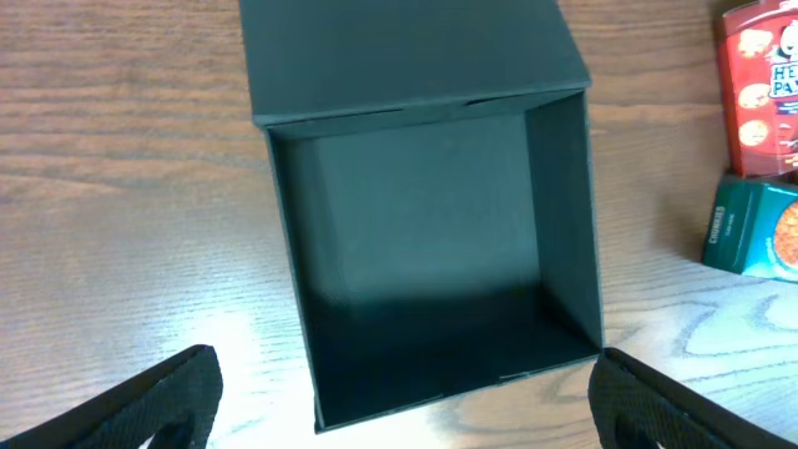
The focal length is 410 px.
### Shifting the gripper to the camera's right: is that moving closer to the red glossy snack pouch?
yes

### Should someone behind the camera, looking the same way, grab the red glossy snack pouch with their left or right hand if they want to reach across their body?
left

